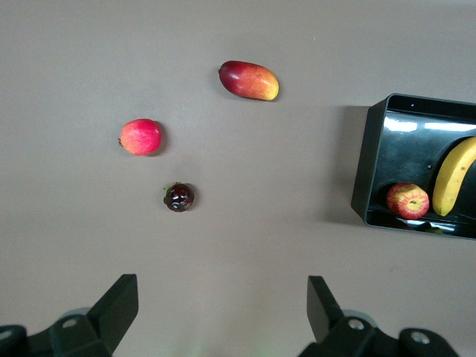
Q: How far does the hand have to reach forward to get level with the dark round fruit seen at [178, 198]?
A: 42.8 cm
Q: how far left or right do the fingers have to go to be in line with the dark round fruit seen at [178, 198]
A: 11.7 cm to the left
